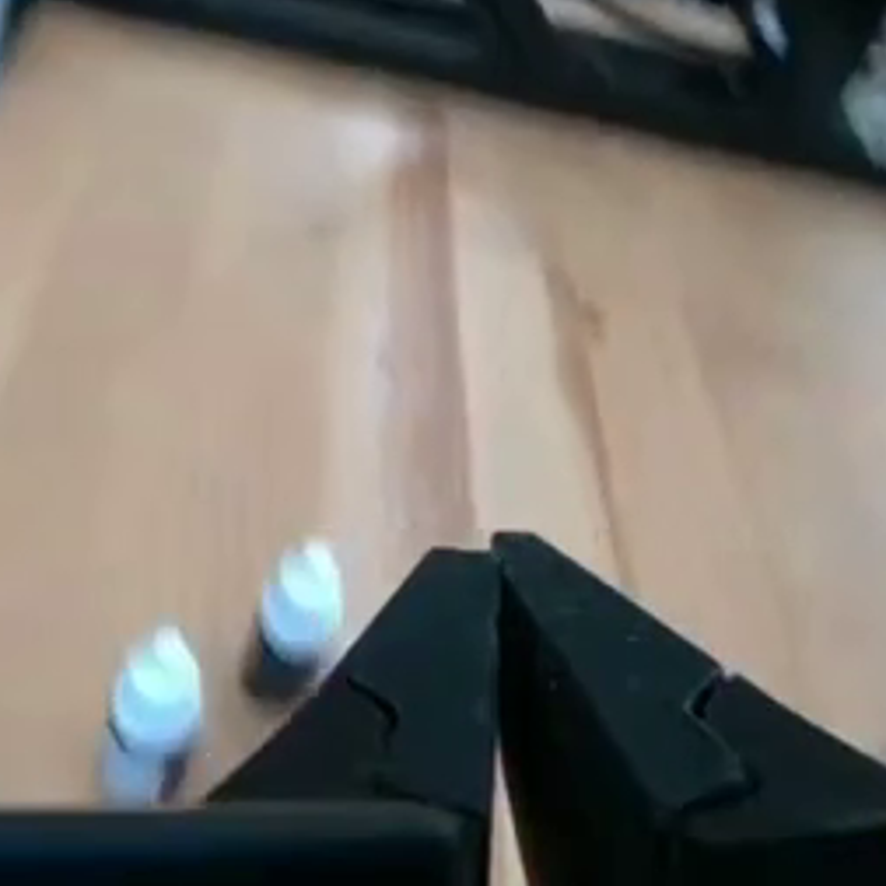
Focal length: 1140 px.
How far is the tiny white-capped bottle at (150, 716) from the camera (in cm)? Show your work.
True size ≈ 1.8 cm
Edge pixels: (109, 711), (199, 723)
Size in the image = √((199 - 109)² + (723 - 711)²) = 91 px
Depth = focal length · true size / size in the image = 1140 · 1.8 / 91 = 22.5 cm
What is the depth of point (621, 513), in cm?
34.7
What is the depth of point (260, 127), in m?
0.46
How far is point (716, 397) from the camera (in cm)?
40.2
